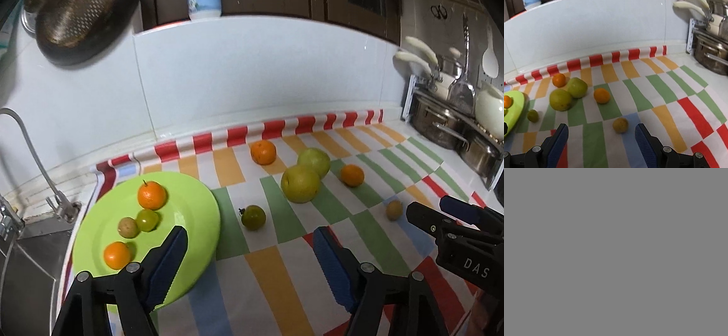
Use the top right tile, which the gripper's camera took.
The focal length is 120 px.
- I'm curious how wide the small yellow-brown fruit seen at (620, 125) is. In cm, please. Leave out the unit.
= 2.7
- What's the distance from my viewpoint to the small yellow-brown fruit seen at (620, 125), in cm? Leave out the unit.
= 18.9
